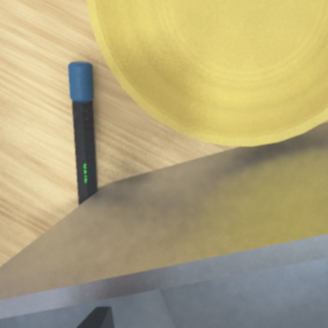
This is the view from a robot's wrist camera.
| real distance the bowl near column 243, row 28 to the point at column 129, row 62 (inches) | 1.6 |
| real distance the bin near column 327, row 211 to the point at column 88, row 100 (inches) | 4.6 |
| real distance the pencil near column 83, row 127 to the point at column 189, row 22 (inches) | 2.3 |
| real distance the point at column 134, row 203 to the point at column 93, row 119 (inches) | 2.2 |
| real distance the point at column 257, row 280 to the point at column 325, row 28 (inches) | 4.1 |
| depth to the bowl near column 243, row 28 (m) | 0.151 |
